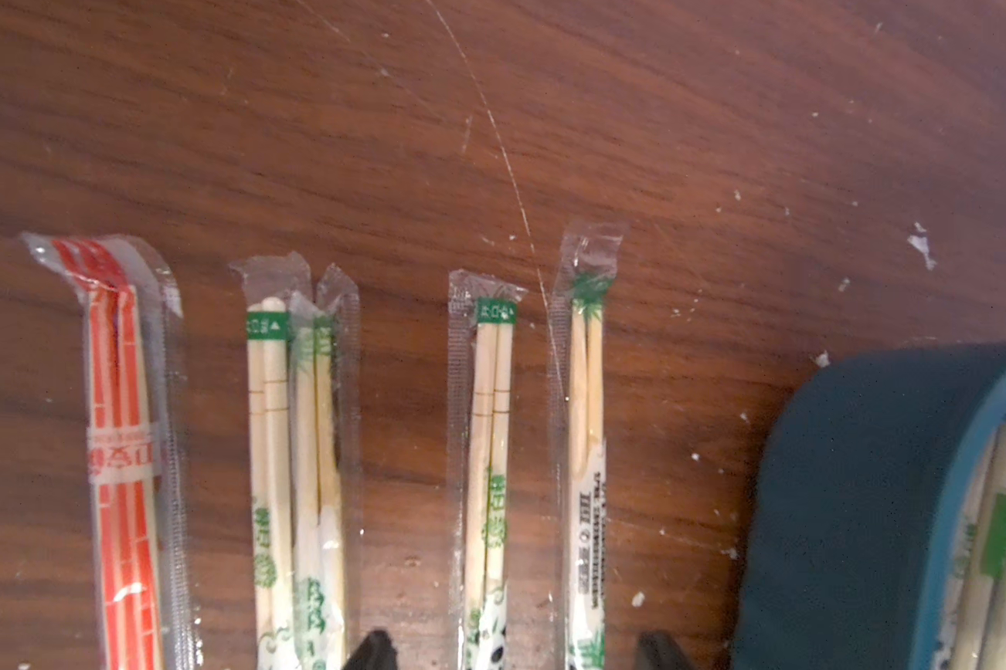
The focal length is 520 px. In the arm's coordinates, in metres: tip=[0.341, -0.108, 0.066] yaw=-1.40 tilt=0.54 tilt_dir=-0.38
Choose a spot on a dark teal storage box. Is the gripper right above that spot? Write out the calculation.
Dark teal storage box: at (879, 437)
Going straight down, the gripper lands at: (461, 543)
Offset right in the image ≈ 0.088 m
Offset up in the image ≈ 0.029 m
Image right, in the arm's axes = (cos(yaw), sin(yaw)) = (cos(-1.40), sin(-1.40)) = (0.170, -0.985)
Image up, in the arm's axes = (-sin(yaw), cos(yaw)) = (0.985, 0.170)
Move = offset right × image right + offset up × image up = 0.088 × (0.170, -0.985) + 0.029 × (0.985, 0.170) = (0.044, -0.082) m
Target = tip + move = (0.341, -0.108) + (0.044, -0.082) = (0.385, -0.190) m
Length of the move = √(0.044² + (-0.082)²) = 0.093 m
Lined up (within 0.02 m)? 0.093 ≥ 0.02, so no
